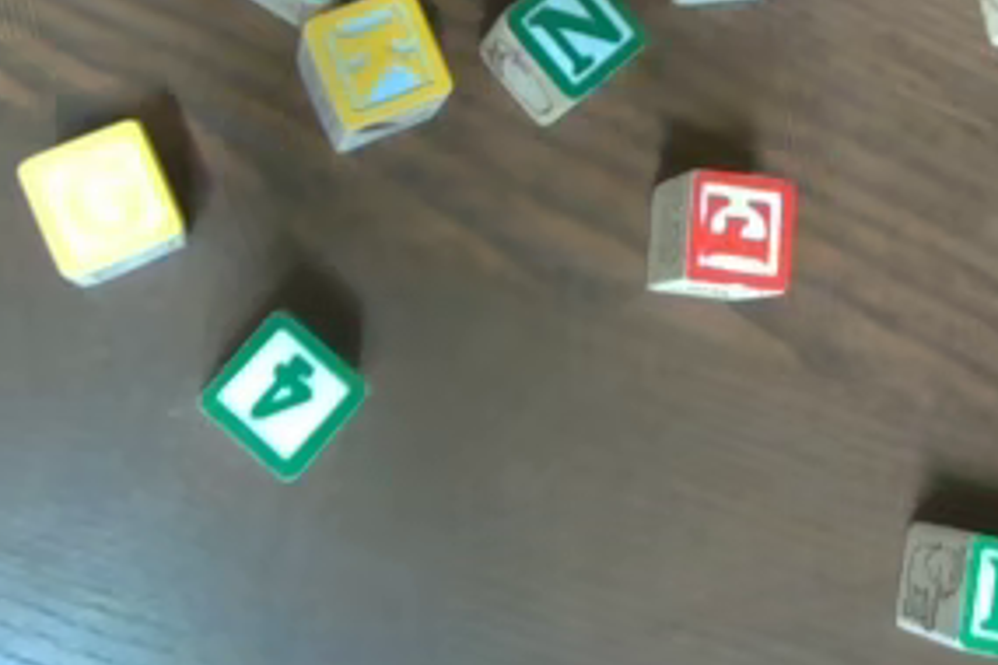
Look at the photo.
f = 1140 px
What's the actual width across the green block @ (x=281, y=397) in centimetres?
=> 3 centimeters
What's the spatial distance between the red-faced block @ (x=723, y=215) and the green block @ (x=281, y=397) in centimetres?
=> 12 centimeters
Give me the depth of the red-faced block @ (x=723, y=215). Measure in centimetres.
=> 30 centimeters
